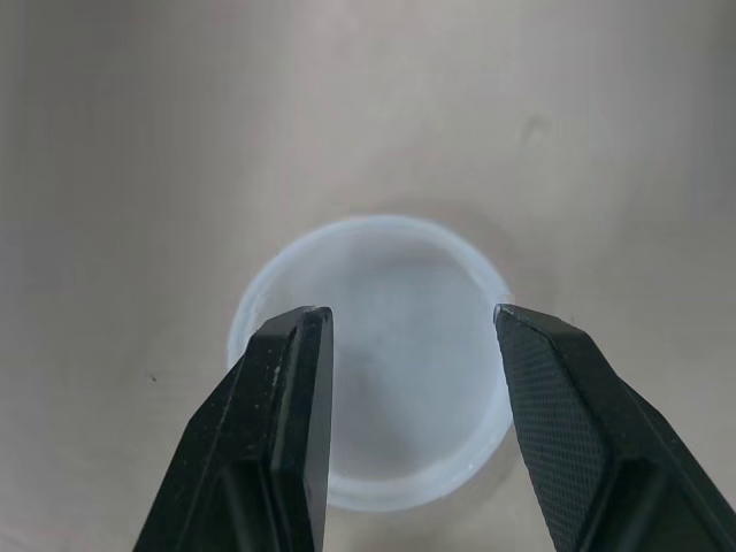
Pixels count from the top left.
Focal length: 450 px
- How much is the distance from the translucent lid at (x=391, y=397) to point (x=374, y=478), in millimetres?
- ~20 millimetres
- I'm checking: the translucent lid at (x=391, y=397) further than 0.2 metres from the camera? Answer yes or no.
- no
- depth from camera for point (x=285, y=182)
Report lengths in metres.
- ~0.121 metres
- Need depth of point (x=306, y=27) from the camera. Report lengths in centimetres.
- ~12.4 centimetres
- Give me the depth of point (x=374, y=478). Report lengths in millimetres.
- ~110 millimetres
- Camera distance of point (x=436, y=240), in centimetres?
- ~11.3 centimetres
